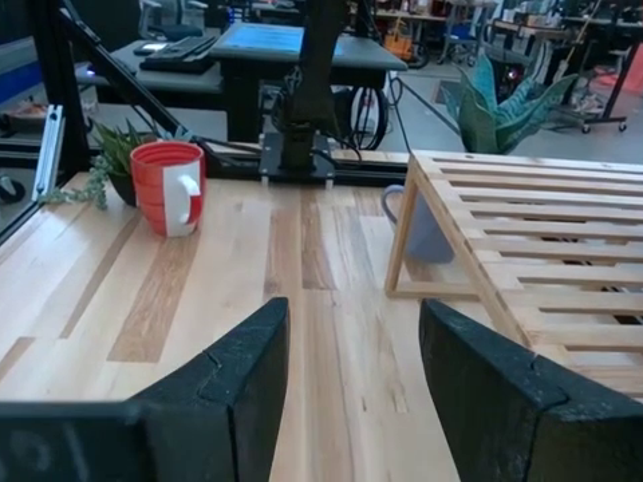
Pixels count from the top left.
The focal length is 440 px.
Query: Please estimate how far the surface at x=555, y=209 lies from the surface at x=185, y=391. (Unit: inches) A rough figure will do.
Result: 14
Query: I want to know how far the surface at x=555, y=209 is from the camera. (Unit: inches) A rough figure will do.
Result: 13
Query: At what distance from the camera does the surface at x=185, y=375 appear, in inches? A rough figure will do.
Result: 3
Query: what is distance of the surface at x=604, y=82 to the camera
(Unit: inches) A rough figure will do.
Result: 190
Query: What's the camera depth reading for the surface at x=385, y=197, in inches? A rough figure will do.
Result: 29
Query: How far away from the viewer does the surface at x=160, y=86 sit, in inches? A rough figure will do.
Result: 43
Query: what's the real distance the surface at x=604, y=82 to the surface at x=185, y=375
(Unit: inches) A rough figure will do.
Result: 235
